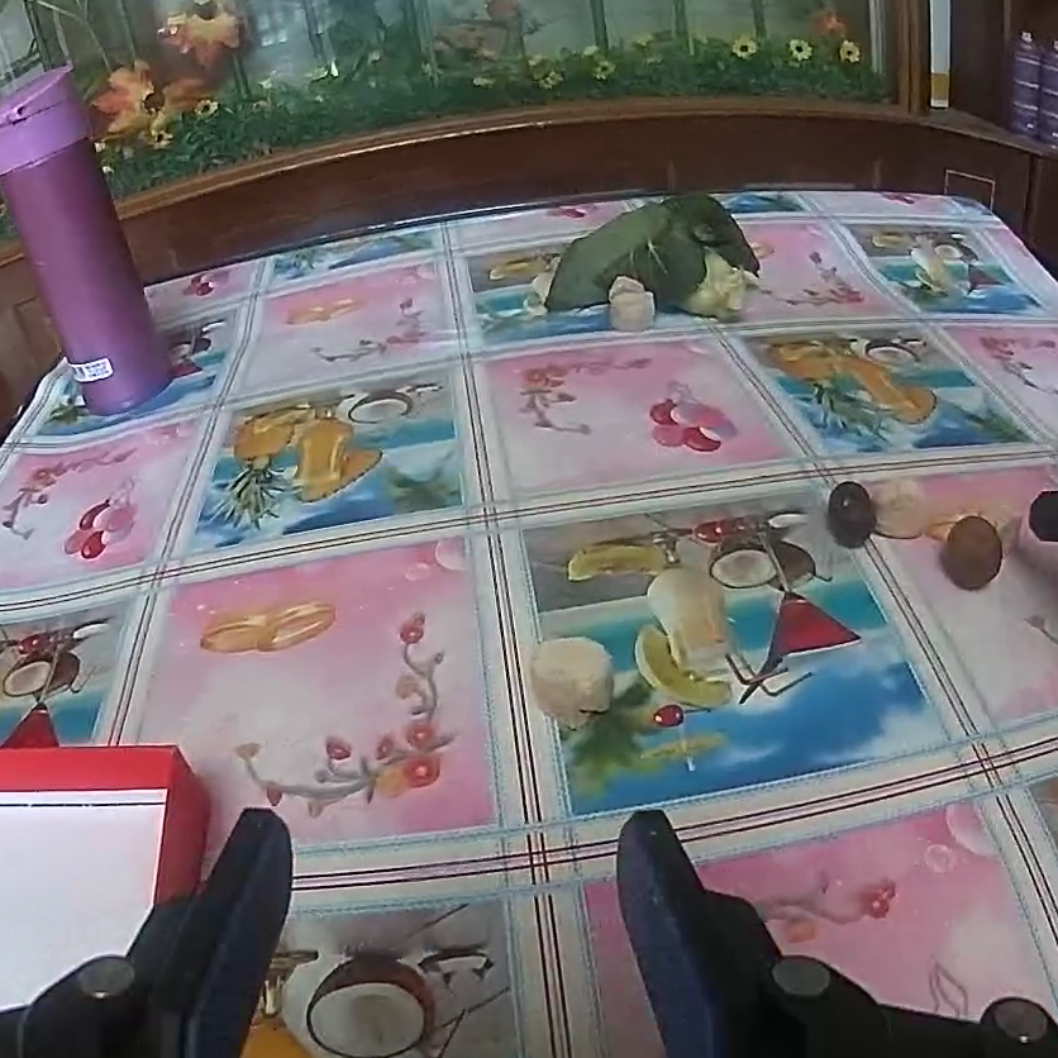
<question>As the camera sees it, on which side, left or right, is the dark round fruit at (851, 511) free to be touched without a sideways swipe also catching the pale chunk?</question>
<answer>right</answer>
<question>A crop window is centered on the pale chunk. To re-center it on the dark round fruit at (851, 511), which way should it slide, left or right?</question>
<answer>right</answer>
